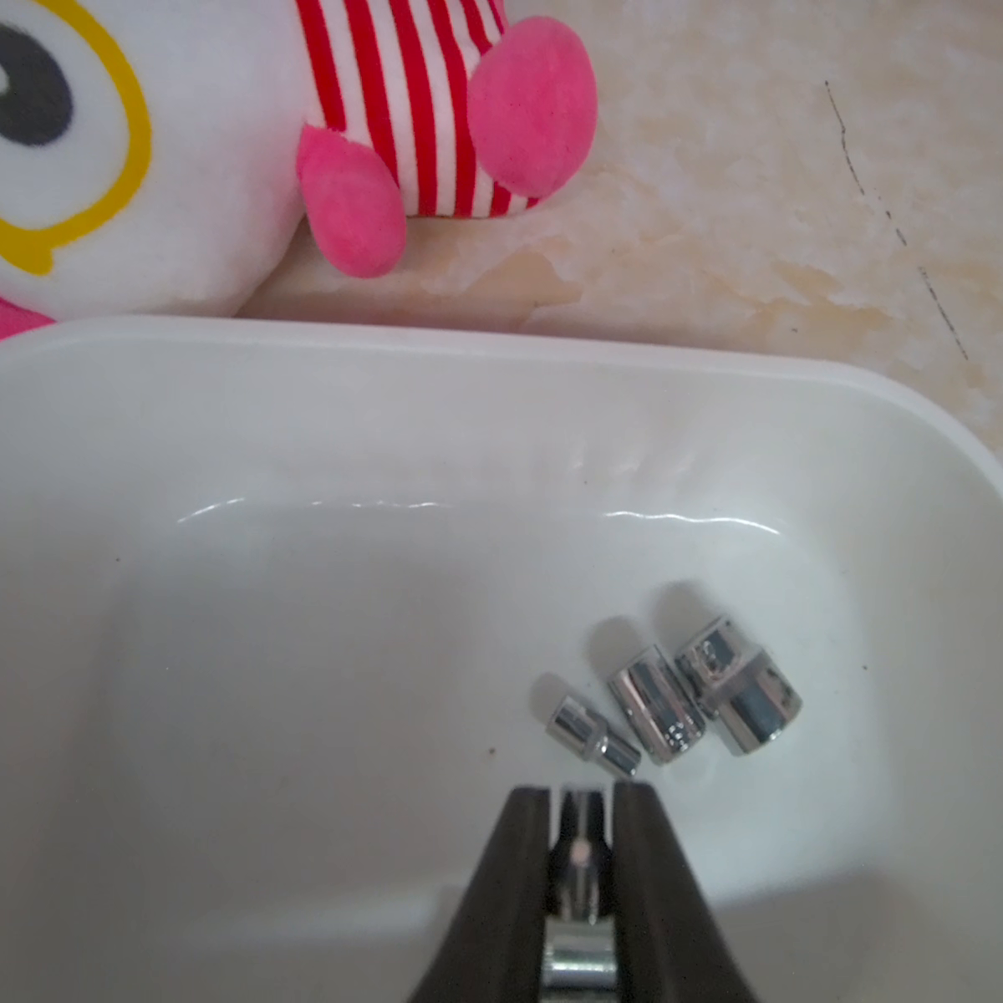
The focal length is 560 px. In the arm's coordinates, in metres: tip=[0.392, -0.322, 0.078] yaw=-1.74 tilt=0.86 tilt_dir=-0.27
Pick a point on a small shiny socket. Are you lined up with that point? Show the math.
Small shiny socket: at (579, 856)
Going straight down, the gripper lands at: (576, 814)
Error right in the picture ~ -0.001 m
Error up in the picture ~ -0.003 m
Picture right, in the arm's axes = (cos(yaw), sin(yaw)) = (cos(-1.74), sin(-1.74)) = (-0.168, -0.986)
Picture up, in the arm's axes = (-sin(yaw), cos(yaw)) = (0.986, -0.168)
Move = error right * picture right + error up * picture up = -0.001 * (-0.168, -0.986) + (-0.003) * (0.986, -0.168) = (-0.003, 0.001) m
Goal = tip + move = (0.392, -0.322) + (-0.003, 0.001) = (0.389, -0.321) m
Length of the move = sqrt((-0.003)**2 + 0.001**2) = 0.003 m
Lined up (within 0.02 m)? 0.003 < 0.02, so yes
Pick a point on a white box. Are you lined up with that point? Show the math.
White box: at (461, 344)
Going straight down, the gripper lands at: (576, 814)
Error right in the picture ~ -0.025 m
Error up in the picture ~ 0.087 m
Picture right, in the arm's axes = (cos(yaw), sin(yaw)) = (cos(-1.74), sin(-1.74)) = (-0.168, -0.986)
Picture up, in the arm's axes = (-sin(yaw), cos(yaw)) = (0.986, -0.168)
Move = error right * picture right + error up * picture up = -0.025 * (-0.168, -0.986) + 0.087 * (0.986, -0.168) = (0.090, 0.010) m
Goal = tip + move = (0.392, -0.322) + (0.090, 0.010) = (0.482, -0.312) m
Length of the move = sqrt(0.090**2 + 0.010**2) = 0.091 m
Lined up (within 0.02 m)? 0.091 >= 0.02, so no
